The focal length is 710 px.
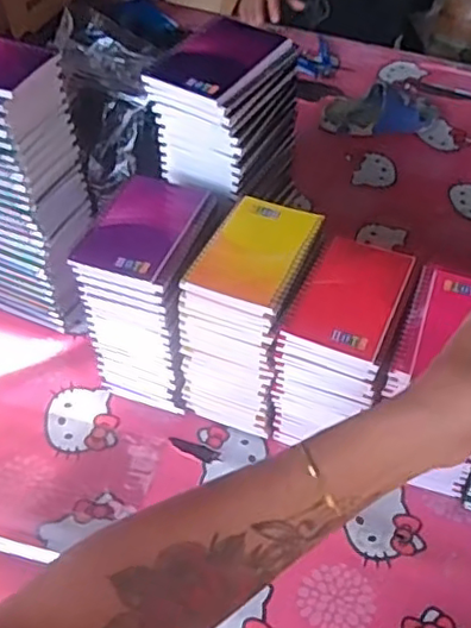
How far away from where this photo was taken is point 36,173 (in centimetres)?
69.8

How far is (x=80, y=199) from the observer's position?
0.780 meters

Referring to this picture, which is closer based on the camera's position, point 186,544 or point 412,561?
point 186,544

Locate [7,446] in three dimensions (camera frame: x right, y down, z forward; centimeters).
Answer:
(-22.9, 13.5, 72.2)

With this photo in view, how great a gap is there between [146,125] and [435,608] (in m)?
0.557

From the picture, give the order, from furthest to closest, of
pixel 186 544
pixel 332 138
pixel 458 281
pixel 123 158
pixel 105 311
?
pixel 332 138
pixel 123 158
pixel 105 311
pixel 458 281
pixel 186 544

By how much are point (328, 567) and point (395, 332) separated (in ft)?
0.732

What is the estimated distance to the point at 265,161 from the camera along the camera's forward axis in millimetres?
749

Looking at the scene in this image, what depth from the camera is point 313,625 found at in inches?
23.15

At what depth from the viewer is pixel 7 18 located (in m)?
1.149

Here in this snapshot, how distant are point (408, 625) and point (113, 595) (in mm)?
357

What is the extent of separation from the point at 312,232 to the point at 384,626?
35.8cm

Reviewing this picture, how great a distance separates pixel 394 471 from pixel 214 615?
120 millimetres

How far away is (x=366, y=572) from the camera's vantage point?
621mm

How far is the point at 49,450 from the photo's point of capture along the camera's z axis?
0.720m

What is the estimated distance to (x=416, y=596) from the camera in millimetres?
604

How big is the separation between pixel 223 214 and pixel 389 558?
360mm

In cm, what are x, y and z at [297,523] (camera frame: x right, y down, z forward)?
(3.2, 10.9, 35.7)

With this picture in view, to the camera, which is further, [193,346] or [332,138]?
[332,138]

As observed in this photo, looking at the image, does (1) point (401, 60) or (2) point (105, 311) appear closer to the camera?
(2) point (105, 311)

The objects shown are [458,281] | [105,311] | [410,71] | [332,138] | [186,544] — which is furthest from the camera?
[410,71]

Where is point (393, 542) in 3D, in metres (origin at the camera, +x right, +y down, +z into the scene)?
(0.147, 0.213, 0.637)

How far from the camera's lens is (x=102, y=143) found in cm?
75.2
